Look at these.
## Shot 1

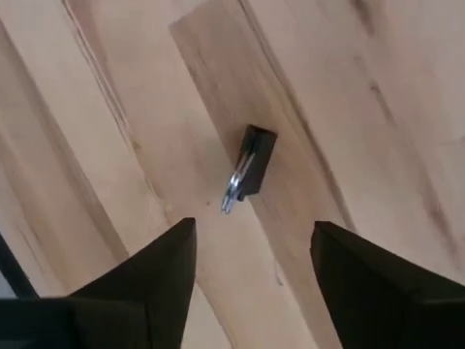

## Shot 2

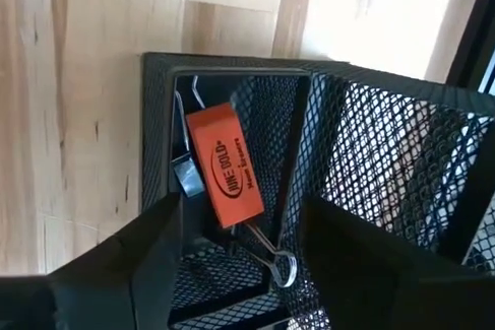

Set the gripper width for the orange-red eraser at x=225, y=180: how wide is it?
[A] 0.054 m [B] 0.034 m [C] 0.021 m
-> [C] 0.021 m
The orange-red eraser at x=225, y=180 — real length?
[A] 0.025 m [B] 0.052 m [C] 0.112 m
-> [B] 0.052 m
